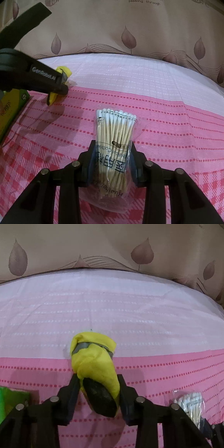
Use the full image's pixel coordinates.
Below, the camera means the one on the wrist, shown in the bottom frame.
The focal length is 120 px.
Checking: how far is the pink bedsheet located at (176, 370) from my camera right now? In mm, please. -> 152 mm
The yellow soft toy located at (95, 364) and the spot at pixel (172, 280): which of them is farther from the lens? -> the spot at pixel (172, 280)
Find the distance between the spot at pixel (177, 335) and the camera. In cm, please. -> 18.6 cm
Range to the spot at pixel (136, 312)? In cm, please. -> 19.0 cm
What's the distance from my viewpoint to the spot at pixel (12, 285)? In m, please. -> 0.182 m
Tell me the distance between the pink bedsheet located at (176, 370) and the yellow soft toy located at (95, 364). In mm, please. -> 125 mm
